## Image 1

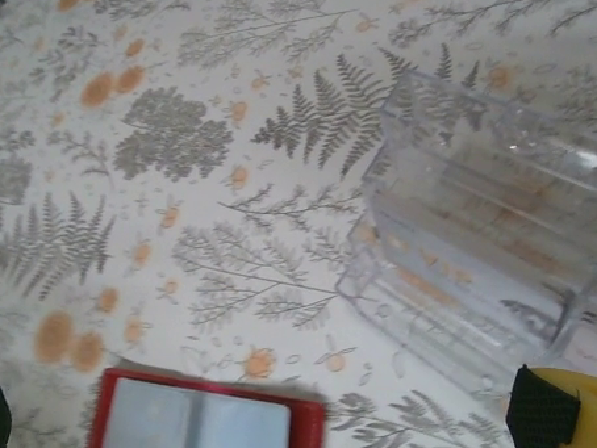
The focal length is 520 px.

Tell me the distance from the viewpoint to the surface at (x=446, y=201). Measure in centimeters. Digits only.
30.1
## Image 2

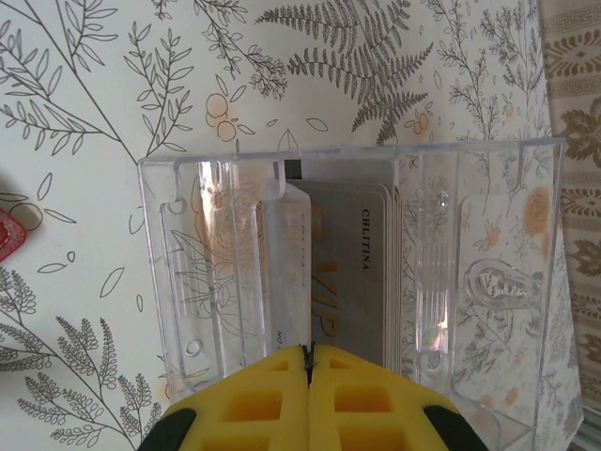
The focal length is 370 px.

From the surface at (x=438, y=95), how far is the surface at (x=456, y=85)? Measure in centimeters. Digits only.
2.0
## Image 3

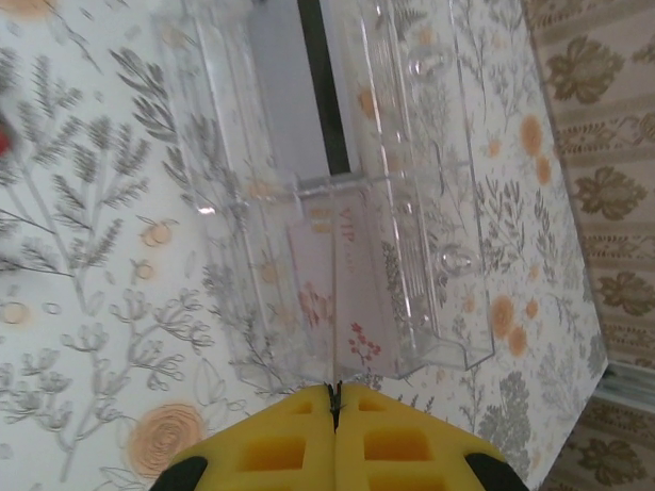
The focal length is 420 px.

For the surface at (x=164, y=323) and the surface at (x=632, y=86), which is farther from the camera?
surface at (x=632, y=86)
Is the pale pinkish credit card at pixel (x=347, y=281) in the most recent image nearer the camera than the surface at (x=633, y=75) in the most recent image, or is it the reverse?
pale pinkish credit card at pixel (x=347, y=281) in the most recent image
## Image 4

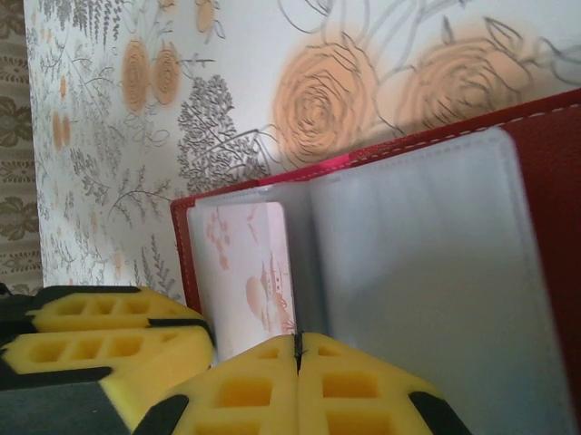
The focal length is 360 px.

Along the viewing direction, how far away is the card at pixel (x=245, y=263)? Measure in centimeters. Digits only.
10.4
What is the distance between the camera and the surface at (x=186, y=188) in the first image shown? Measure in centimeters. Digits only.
38.7
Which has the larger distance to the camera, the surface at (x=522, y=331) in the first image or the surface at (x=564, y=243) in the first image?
surface at (x=564, y=243) in the first image
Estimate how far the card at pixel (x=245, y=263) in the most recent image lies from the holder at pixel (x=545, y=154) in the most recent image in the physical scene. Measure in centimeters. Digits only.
7.6
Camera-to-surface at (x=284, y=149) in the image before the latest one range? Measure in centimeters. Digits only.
20.7
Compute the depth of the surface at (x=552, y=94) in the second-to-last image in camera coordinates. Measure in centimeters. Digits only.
45.3
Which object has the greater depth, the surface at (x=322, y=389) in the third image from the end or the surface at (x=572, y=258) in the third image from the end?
surface at (x=572, y=258) in the third image from the end
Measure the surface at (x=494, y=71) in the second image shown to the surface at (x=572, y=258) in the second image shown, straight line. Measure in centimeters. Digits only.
26.7
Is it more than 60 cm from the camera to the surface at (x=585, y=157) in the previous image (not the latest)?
no
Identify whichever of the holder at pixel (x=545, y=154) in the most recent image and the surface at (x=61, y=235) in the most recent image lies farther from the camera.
surface at (x=61, y=235) in the most recent image
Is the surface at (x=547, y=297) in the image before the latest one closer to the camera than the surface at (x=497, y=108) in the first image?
no
